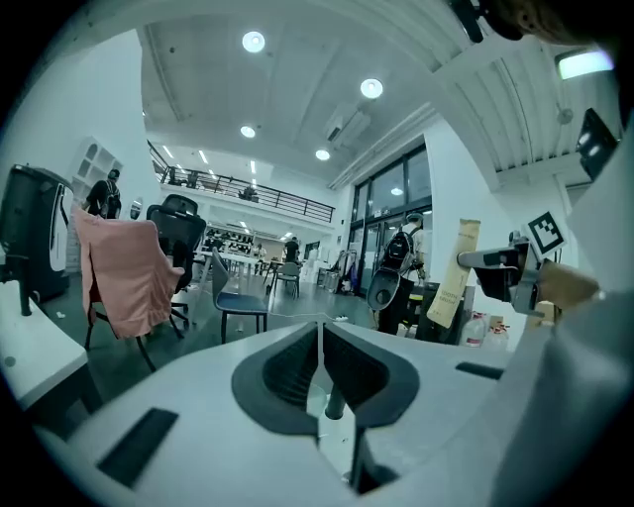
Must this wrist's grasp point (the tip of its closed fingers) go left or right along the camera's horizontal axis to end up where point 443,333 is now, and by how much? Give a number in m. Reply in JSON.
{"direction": "right", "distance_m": 1.487}

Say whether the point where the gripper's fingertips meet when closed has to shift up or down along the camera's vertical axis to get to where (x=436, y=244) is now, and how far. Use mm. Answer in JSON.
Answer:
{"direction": "up", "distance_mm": 191}

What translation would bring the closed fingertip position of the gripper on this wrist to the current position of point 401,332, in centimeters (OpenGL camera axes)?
(111.9, -104.5, -162.7)

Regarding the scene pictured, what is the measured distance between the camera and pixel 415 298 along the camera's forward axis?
2.264m

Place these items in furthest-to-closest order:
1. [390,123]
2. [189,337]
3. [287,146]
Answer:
[287,146] > [390,123] > [189,337]

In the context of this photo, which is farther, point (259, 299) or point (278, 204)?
point (278, 204)

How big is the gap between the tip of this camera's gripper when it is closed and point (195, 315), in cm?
174.9

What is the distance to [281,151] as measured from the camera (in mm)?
5376

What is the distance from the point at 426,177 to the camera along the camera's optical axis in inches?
119.06

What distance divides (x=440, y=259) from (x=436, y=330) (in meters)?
1.322

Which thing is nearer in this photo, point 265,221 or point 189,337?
point 189,337

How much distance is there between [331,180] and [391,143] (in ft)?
11.120

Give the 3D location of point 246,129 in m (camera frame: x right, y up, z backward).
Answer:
(-2.361, 3.997, -3.785)

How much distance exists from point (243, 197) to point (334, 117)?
14.350 feet

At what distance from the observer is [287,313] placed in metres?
2.184

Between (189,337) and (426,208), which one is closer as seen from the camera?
(189,337)

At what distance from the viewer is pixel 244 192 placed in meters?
5.512

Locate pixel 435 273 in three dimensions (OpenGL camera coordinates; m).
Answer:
(2.077, -0.398, -2.259)

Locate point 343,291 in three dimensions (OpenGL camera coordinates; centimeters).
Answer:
(76.4, -125.0, -453.1)

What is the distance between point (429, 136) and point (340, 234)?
13.988ft

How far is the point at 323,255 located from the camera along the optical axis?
633.8 centimetres

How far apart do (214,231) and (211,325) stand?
198.79 inches

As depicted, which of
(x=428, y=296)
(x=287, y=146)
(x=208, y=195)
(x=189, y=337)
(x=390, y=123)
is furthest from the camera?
(x=287, y=146)

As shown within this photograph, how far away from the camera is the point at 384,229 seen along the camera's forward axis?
411.2cm

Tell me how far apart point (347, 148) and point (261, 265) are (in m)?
5.807

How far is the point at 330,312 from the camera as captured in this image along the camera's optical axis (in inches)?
101.27

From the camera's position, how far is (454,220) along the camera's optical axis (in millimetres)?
2066
